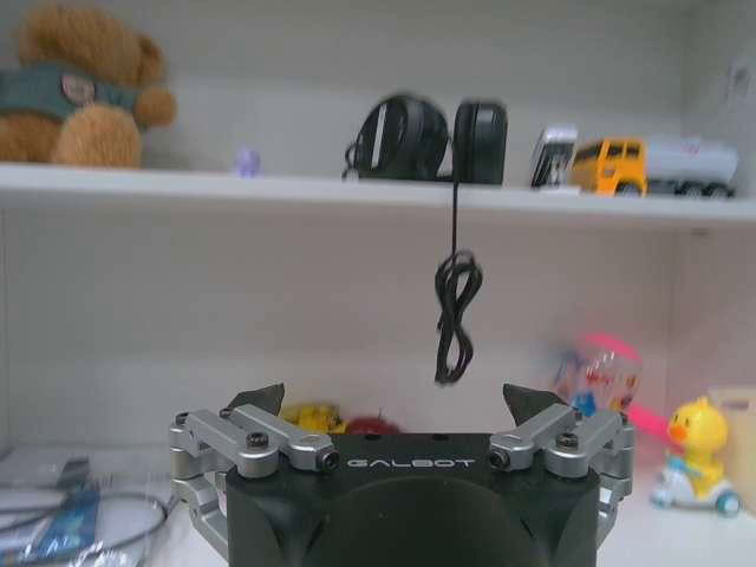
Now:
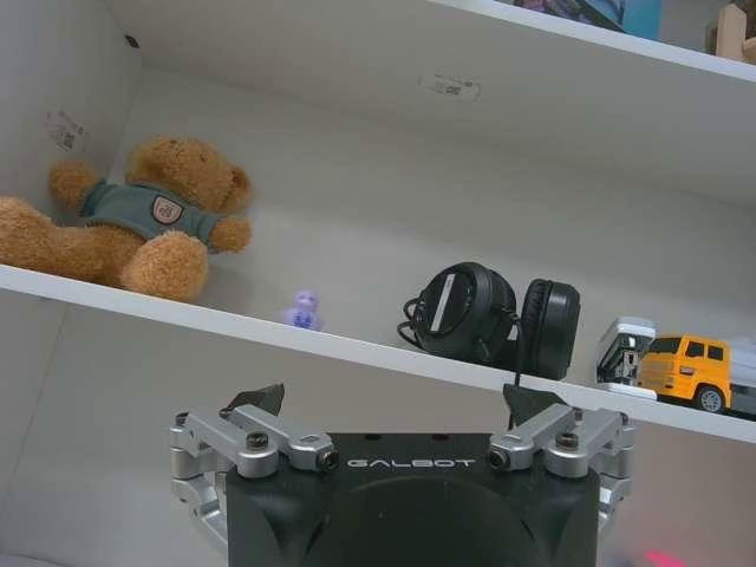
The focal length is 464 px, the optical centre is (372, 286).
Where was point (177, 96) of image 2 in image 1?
out of view
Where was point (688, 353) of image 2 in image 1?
[608, 157]
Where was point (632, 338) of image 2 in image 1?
[558, 147]
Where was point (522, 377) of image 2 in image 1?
[460, 186]
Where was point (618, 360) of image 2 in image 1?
[547, 170]
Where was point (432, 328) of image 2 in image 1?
[373, 163]
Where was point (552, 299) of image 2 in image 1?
[479, 118]
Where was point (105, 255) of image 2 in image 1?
[27, 147]
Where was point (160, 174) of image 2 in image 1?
[57, 49]
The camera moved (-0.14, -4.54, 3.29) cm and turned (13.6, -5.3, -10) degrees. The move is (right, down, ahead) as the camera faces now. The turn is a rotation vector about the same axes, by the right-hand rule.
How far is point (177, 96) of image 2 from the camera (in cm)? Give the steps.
Match in image 1: out of view, so can't triangulate
Depth ≈ 64.3 cm
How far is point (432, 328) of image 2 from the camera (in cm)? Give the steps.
Match in image 1: (373, 163)
Lens distortion: small
Without the rotation = (373, 163) rotated by (-13.6, 5.3, 10) degrees = (427, 281)
Parallax in y = 281 - 328 = -47 px
Pixels from centre = 281 - 286 = -5 px
Depth = (focal length * move down - pixels from centre * move ahead) / parallax = (464 * (-4.54) - (-5) * 3.29) / (-47) = (-2106.56 - (-16.45)) / (-47) = -2090.11 / (-47) = 44.5 cm
